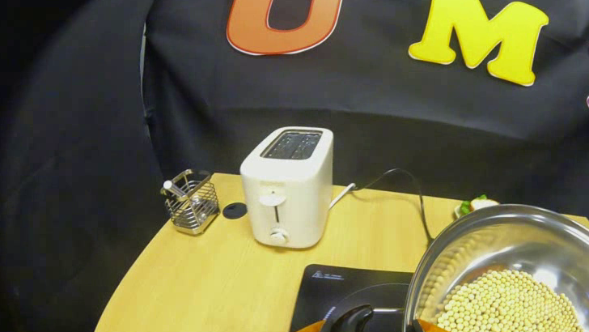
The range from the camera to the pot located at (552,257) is 5.9 inches.
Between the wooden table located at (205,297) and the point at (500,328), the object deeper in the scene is the wooden table located at (205,297).
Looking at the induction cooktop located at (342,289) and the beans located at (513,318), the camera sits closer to the beans.
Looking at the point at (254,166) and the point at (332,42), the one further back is the point at (332,42).
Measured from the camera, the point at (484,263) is 6.9 inches away.
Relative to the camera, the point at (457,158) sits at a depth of 23.6 inches.
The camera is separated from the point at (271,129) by 26.6 inches.
